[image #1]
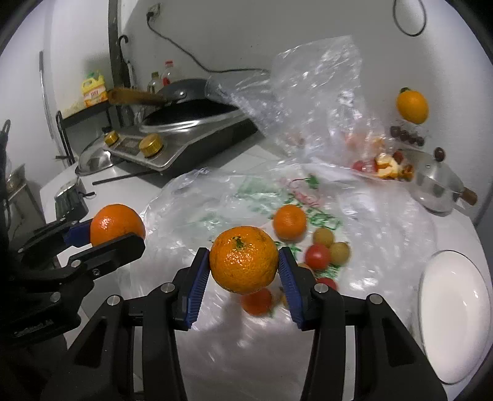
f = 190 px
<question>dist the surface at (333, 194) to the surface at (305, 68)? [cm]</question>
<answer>21 cm</answer>
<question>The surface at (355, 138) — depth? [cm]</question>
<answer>28 cm</answer>
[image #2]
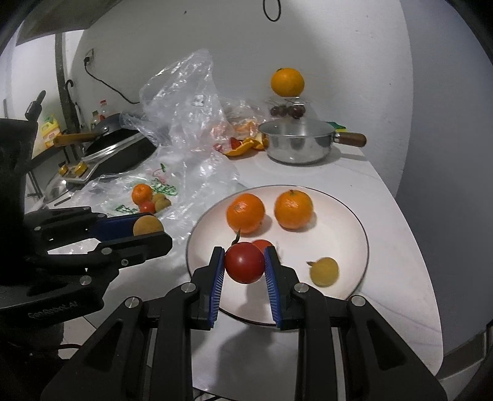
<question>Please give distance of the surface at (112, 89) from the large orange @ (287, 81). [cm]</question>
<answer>85 cm</answer>
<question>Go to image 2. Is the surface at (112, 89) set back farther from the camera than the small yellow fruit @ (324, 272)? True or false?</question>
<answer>True</answer>
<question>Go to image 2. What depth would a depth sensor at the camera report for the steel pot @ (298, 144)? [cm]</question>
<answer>32 cm</answer>
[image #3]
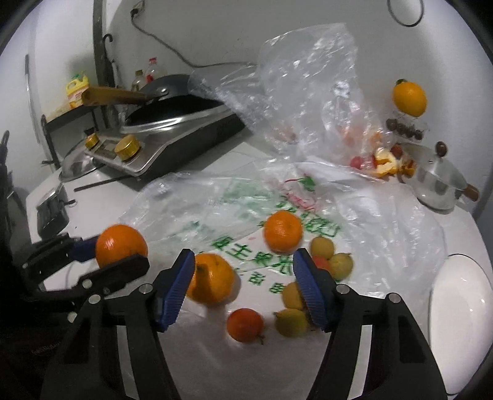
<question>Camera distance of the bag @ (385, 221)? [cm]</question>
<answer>16 cm</answer>
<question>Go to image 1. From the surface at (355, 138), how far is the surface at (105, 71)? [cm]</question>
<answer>119 cm</answer>
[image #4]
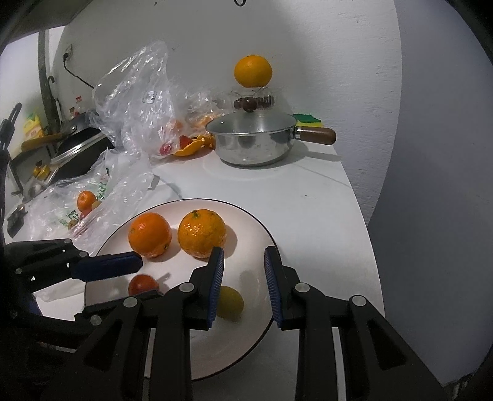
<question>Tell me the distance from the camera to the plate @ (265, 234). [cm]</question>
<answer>16 cm</answer>
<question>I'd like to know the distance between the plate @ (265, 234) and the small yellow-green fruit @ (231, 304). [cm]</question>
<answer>6 cm</answer>
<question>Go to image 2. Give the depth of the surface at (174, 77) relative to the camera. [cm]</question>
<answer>35 cm</answer>
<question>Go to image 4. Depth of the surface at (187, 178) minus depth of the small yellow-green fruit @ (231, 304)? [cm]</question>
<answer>18 cm</answer>
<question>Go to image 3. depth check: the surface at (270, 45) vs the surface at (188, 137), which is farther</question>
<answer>The surface at (188, 137)</answer>
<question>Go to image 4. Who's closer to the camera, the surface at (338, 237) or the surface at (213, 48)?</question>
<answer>The surface at (338, 237)</answer>
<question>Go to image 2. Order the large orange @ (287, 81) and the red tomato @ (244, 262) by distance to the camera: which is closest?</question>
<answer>The red tomato</answer>
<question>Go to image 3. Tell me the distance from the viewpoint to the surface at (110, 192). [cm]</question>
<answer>30 cm</answer>
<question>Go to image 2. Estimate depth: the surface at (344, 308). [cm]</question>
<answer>6 cm</answer>
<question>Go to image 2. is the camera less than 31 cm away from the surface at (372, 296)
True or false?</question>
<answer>True</answer>
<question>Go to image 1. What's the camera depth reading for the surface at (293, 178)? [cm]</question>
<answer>26 cm</answer>
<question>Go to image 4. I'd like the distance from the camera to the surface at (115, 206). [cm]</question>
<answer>19 cm</answer>
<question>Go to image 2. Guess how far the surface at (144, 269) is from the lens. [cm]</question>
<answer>19 cm</answer>
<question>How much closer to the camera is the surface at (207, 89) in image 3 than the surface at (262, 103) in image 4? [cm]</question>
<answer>6 cm</answer>
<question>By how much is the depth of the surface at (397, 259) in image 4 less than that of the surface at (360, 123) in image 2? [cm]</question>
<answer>23 cm</answer>
